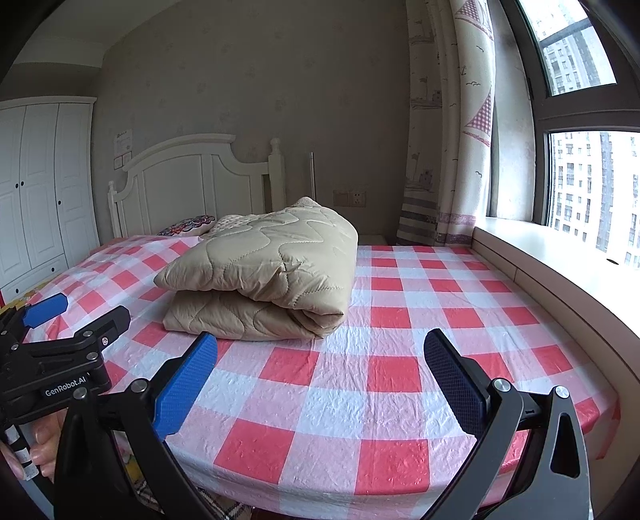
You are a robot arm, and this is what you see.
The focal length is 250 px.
**Question:** How far would I have to move to get from pixel x=277, y=106 to the curtain at x=453, y=140 in a straight line (centimeters)? Leave out the unit.
**Answer:** 101.3

**Question:** What's the z-distance of the curtain at x=453, y=140 from the camera (centimeters)? Leave out the unit.
**Answer:** 54.9

**Question:** Estimate depth: pixel x=131, y=268. Report lengths in centimeters. Leave out the unit.
**Answer:** 48.8

**Question:** How far into the scene is pixel x=303, y=52, counting from the camera (centimeters)? Leave out the unit.
**Answer:** 101.3

**Question:** Find the distance between pixel x=277, y=106 and the camera. Report lengths in centimeters. Leave out the unit.
**Answer:** 116.2

**Question:** What's the camera depth reading for pixel x=179, y=183 (centimeters)? Leave out the unit.
**Answer:** 135.5

**Question:** Can you tell how far pixel x=505, y=176 is from the camera (centimeters)? Leave out the unit.
**Answer:** 69.6

**Question:** Measure how far pixel x=131, y=268 and pixel x=303, y=52 are from each other. Report lengths in centimeters. Leave out the unit.
**Answer:** 136.8

